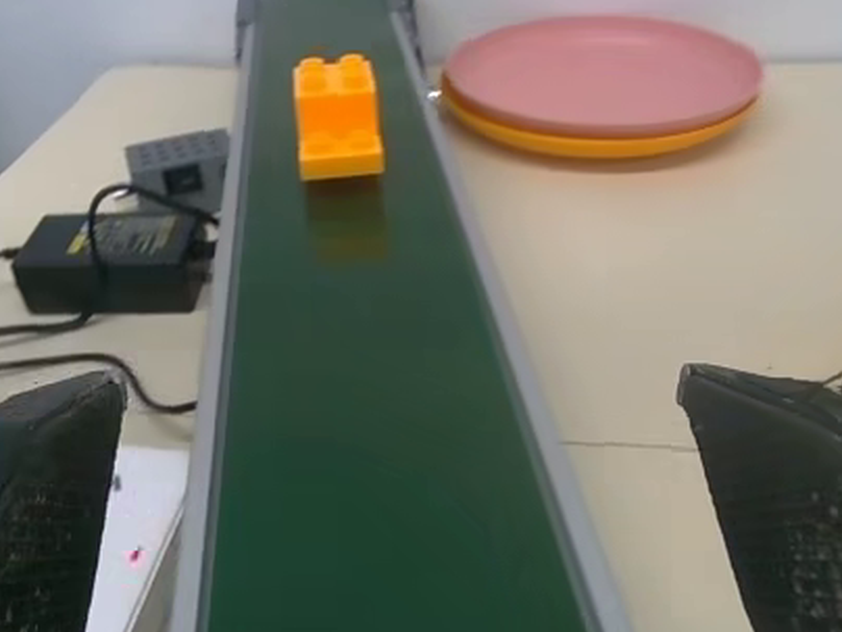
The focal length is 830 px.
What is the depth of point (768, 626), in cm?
8.3
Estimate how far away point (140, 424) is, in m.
0.347
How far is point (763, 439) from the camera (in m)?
0.082
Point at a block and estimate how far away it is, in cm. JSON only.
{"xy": [338, 117], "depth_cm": 35.2}
